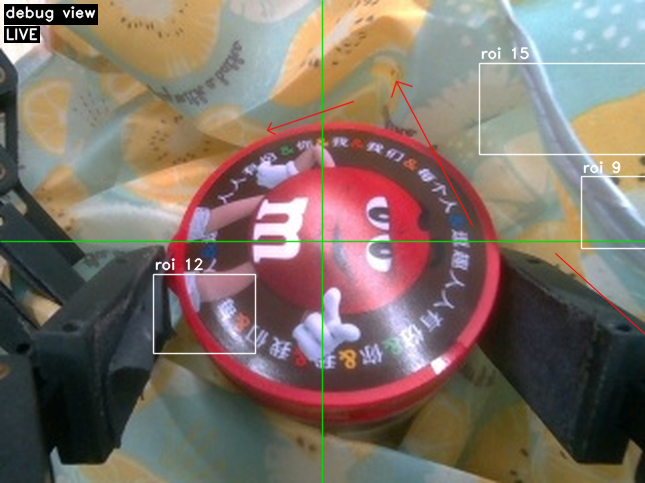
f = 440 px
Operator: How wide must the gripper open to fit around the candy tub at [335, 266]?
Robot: 2 in.
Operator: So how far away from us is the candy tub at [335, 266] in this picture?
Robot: 3 in.
